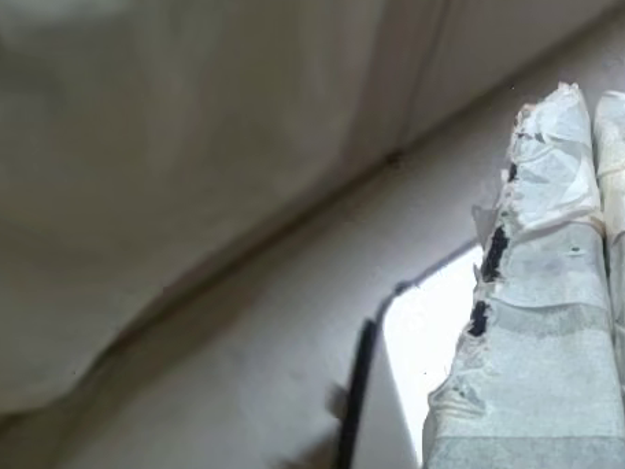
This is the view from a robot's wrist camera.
Q1. camera to the spot at pixel (300, 373) distance pls
A1. roughly 32.3 inches

Q2. At what distance from the camera does the spot at pixel (76, 314) appear?
A2. roughly 20.9 inches

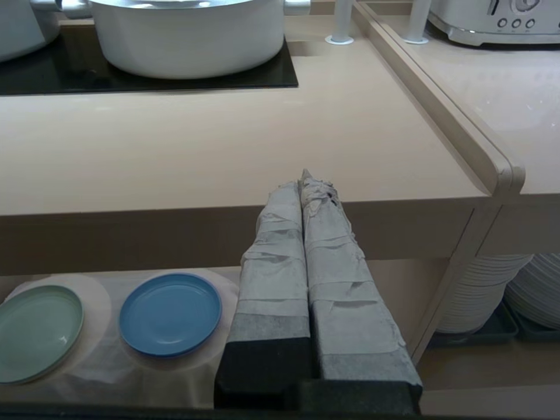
Q3. camera to the spot at pixel (156, 63) distance pls
A3. roughly 21.4 inches

Q4. At what distance from the camera does the spot at pixel (359, 143) appear?
A4. roughly 17.7 inches

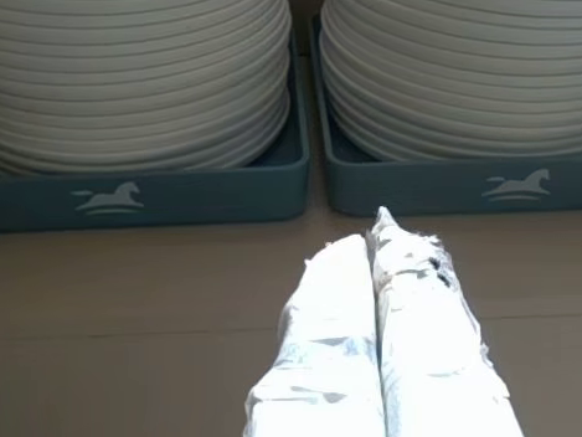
Q5. camera to the spot at pixel (530, 91) distance pls
A5. roughly 19.3 inches

Q6. At what distance from the camera does the spot at pixel (19, 231) appear?
A6. roughly 20.5 inches

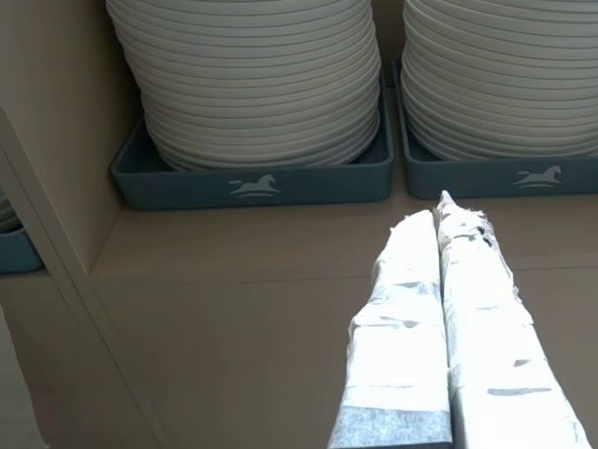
Q7. camera to the spot at pixel (53, 227) distance pls
A7. roughly 18.2 inches

Q8. At what distance from the camera does the spot at pixel (47, 100) appear?
A8. roughly 17.8 inches

